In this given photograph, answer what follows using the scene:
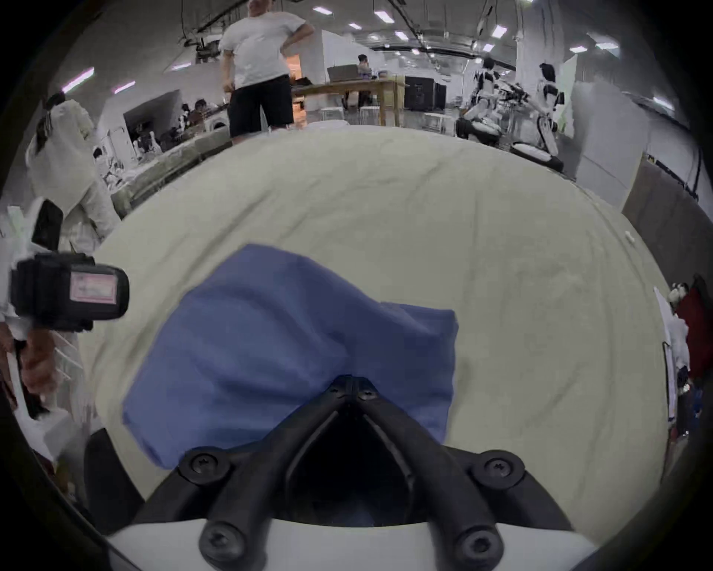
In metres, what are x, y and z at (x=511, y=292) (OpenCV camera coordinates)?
(0.156, 0.006, 0.177)

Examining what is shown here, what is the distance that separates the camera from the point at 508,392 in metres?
0.119

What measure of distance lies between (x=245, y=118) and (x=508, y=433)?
1.843m

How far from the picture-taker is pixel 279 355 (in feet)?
0.414

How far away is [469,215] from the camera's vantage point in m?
0.263

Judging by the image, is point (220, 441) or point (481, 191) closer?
point (220, 441)

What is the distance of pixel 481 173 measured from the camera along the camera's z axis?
1.244 feet

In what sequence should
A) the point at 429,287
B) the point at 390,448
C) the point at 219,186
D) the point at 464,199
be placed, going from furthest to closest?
the point at 219,186 → the point at 464,199 → the point at 429,287 → the point at 390,448

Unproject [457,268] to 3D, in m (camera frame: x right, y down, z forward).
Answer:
(0.102, -0.017, 0.198)

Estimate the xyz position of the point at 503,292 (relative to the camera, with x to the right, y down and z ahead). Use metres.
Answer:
(0.145, 0.007, 0.177)

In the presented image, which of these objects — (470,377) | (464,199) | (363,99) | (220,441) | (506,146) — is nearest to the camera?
(220,441)

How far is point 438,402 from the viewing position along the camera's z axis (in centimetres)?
11.5

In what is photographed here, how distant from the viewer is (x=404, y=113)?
467.3 centimetres

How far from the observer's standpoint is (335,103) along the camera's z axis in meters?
4.744

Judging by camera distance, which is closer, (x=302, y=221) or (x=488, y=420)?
(x=488, y=420)

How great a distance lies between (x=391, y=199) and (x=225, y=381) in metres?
0.292

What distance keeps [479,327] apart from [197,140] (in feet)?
6.821

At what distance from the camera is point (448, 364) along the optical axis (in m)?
0.124

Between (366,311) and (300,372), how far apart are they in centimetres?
5.7

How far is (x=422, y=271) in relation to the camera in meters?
0.198

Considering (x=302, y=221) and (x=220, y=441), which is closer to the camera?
(x=220, y=441)

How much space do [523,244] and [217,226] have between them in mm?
449

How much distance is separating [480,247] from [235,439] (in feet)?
0.958
